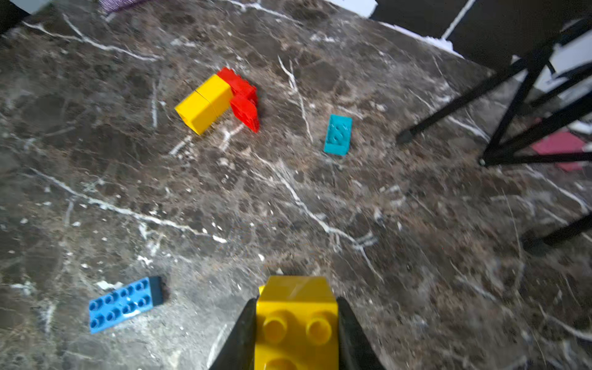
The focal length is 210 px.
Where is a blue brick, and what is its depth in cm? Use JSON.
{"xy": [132, 299], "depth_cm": 22.6}
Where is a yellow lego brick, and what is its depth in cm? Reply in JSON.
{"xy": [297, 342], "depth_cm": 7.8}
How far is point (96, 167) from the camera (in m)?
0.295
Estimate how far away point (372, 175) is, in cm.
29.6
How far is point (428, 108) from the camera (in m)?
0.333
